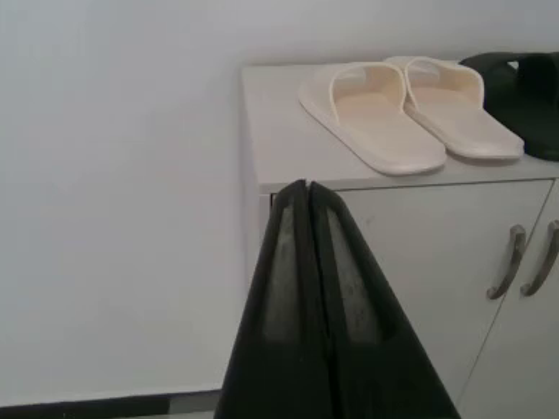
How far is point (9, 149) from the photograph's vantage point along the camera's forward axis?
540mm

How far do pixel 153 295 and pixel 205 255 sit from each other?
11.1 cm

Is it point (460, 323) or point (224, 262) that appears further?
point (224, 262)

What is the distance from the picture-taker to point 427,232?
1.222 feet

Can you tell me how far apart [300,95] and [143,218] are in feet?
0.974

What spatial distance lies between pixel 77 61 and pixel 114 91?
49 mm

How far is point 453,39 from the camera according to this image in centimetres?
56.1

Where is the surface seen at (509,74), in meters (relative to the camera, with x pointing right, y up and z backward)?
(0.233, 0.138, -0.479)

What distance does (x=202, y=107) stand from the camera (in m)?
0.552

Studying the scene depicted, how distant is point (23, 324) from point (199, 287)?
0.276m

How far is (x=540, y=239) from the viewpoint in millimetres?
402

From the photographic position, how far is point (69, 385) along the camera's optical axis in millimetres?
791

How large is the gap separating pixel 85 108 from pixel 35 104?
0.178 ft

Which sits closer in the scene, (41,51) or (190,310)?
(41,51)

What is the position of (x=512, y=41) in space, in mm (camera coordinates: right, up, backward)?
(284, 206, -575)

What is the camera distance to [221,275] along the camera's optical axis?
0.697 metres

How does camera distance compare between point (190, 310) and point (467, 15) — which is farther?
point (190, 310)

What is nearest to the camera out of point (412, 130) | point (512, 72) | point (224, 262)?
point (412, 130)

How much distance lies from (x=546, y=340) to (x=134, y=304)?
549 millimetres

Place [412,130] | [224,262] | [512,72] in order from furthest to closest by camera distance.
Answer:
[224,262]
[512,72]
[412,130]

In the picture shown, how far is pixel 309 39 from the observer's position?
532 millimetres

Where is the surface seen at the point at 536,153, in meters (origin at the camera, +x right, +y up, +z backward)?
(0.201, 0.044, -0.368)

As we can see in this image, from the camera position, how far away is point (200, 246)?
663 mm
